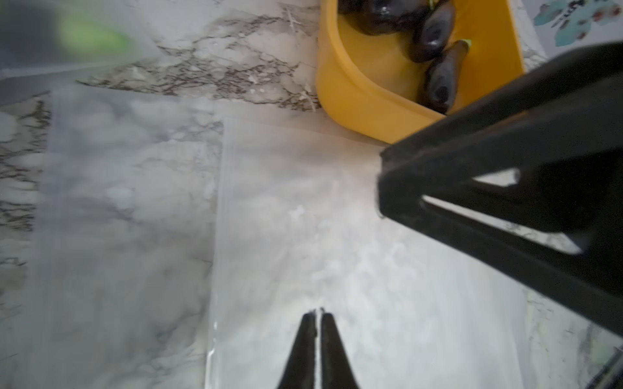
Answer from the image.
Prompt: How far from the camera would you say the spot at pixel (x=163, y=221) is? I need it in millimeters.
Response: 154 mm

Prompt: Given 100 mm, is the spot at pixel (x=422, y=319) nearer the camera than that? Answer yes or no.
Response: No

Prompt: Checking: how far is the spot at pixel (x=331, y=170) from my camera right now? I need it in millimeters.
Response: 214 mm

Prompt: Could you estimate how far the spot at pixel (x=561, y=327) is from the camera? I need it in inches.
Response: 11.0 in

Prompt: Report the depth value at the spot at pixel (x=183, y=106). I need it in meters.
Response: 0.178 m

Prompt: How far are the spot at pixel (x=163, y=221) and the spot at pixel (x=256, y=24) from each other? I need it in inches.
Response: 7.9 in

